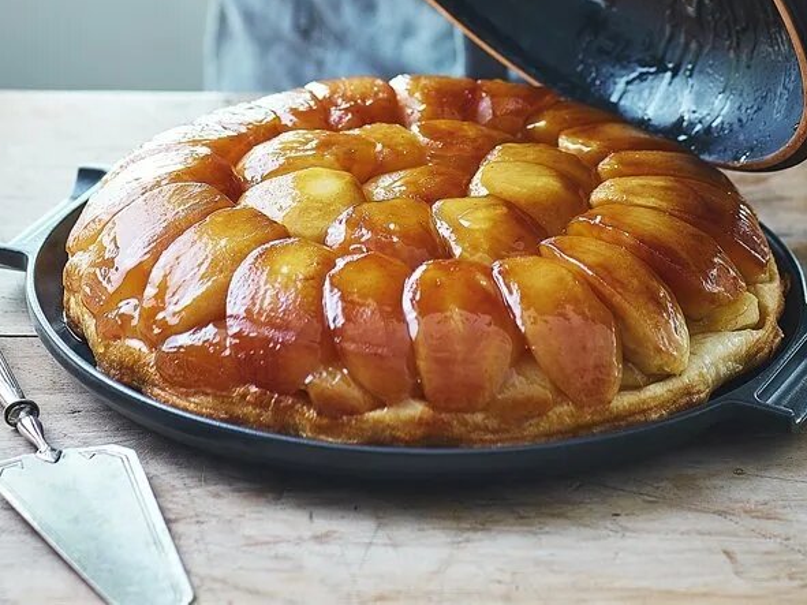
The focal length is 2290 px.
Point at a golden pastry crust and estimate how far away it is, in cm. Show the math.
Location: (419, 268)
Edge pixels: (70, 262), (780, 279)
Size in pixels = √((780 − 70)² + (279 − 262)²) = 710 px
True size ≈ 26.3 cm
Distance = focal length × true size / size in pixels = 2290 × 26.3 / 710 = 84.8 cm
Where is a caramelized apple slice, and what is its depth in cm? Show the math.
Location: (671, 254)
Edge pixels: (594, 208), (738, 295)
Size in pixels = √((738 − 594)² + (295 − 208)²) = 168 px
True size ≈ 6.3 cm
Distance = focal length × true size / size in pixels = 2290 × 6.3 / 168 = 85.9 cm
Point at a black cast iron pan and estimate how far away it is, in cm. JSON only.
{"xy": [731, 407], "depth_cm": 83.4}
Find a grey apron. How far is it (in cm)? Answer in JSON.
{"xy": [391, 30], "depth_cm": 125.4}
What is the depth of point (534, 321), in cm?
81.0
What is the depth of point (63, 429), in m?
0.855
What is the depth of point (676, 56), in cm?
97.9
